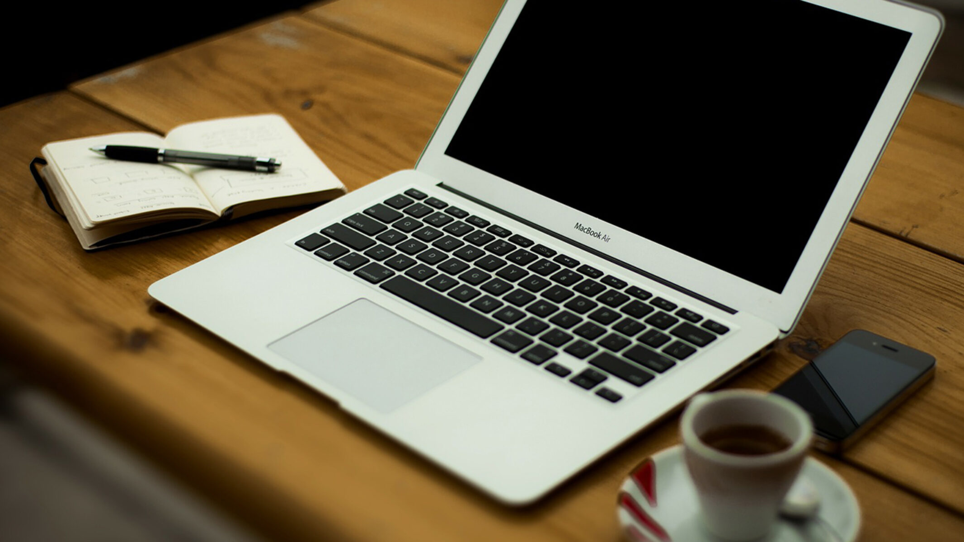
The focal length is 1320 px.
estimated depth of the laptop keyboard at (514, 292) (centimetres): 77.8
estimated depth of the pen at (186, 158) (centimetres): 90.4
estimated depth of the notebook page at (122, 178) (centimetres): 87.4
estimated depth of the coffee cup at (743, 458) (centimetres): 59.8
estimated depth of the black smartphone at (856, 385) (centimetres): 74.1
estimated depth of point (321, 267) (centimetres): 80.4
